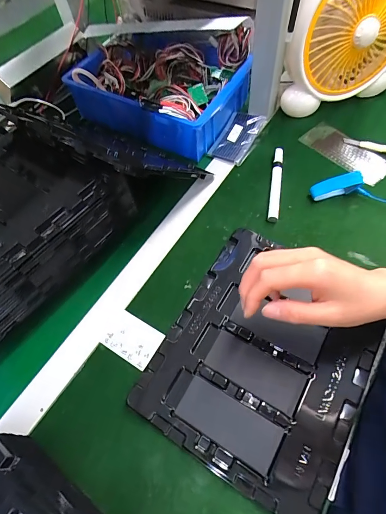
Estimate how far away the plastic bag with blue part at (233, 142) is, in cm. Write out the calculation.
Edges: (254, 115), (224, 161)
Real span ≈ 9.7 cm
Span in pixels = √((254 - 224)² + (161 - 115)²) = 55 px
Focal length ≈ 310 px
Depth = focal length · real span / span in pixels = 310 · 9.7 / 55 = 54.7 cm
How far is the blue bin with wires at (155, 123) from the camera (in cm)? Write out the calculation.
Edges: (62, 81), (250, 81)
Real span ≈ 34.0 cm
Span in pixels = 250 - 62 = 188 px
Depth = focal length · real span / span in pixels = 310 · 34.0 / 188 = 56.1 cm
